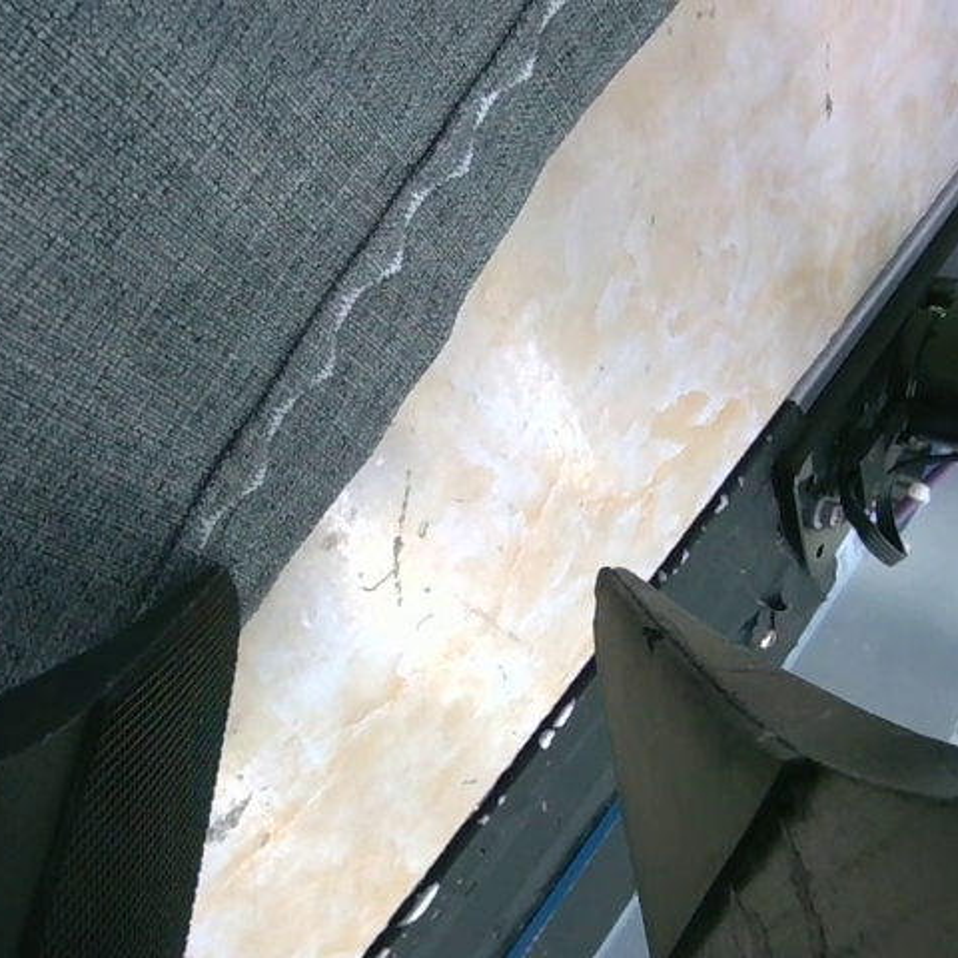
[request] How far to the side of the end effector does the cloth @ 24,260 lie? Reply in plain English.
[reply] Centering the tool tip on the cloth @ 24,260 calls for a sideways translation of 5.4 centimeters left.
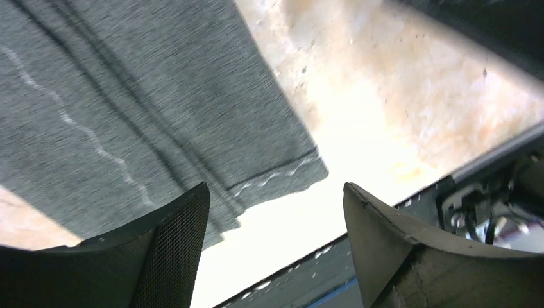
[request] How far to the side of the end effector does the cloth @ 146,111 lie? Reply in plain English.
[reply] Centering the tool tip on the cloth @ 146,111 calls for a sideways translation of 7.7 centimeters left.
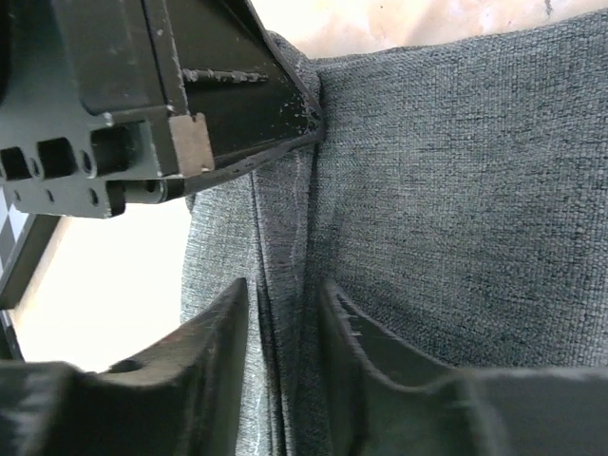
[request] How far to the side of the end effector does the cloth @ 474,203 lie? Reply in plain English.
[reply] Centering the tool tip on the cloth @ 474,203 calls for a sideways translation of 5.8 centimeters right.
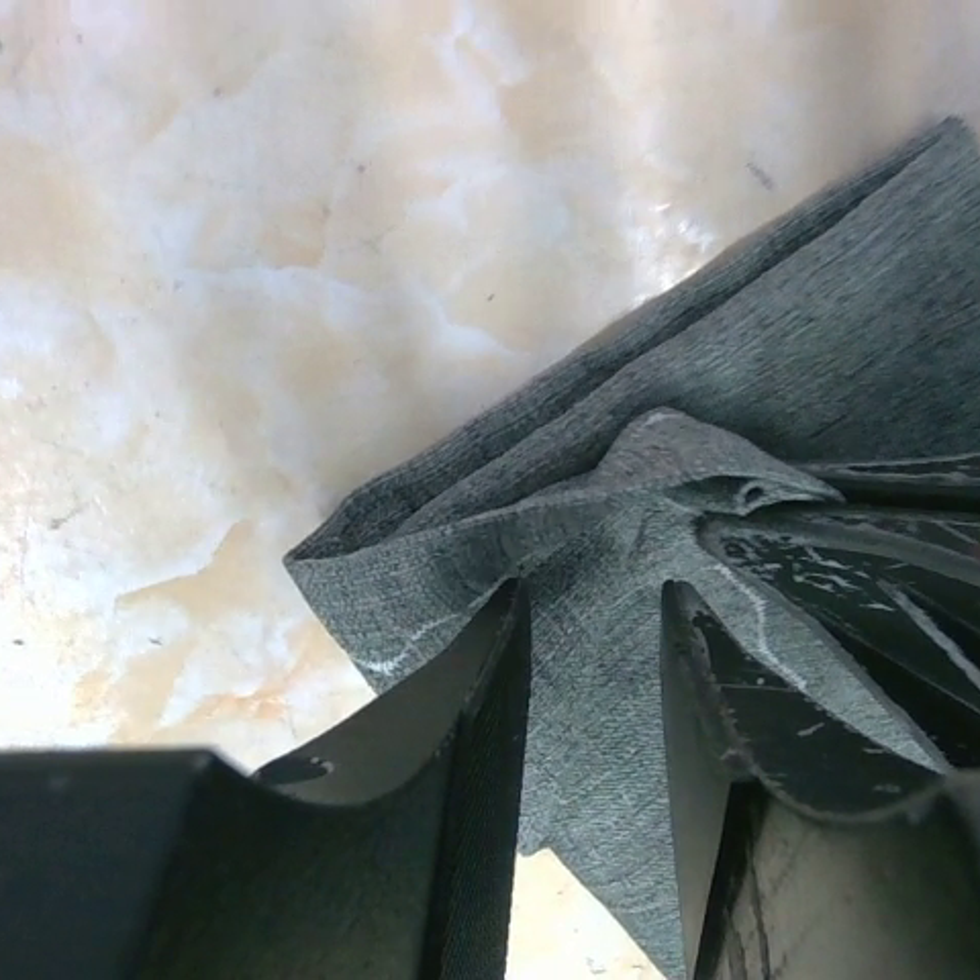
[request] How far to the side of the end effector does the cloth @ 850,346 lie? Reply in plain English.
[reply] Centering the tool tip on the cloth @ 850,346 calls for a sideways translation of 4.9 centimeters right.
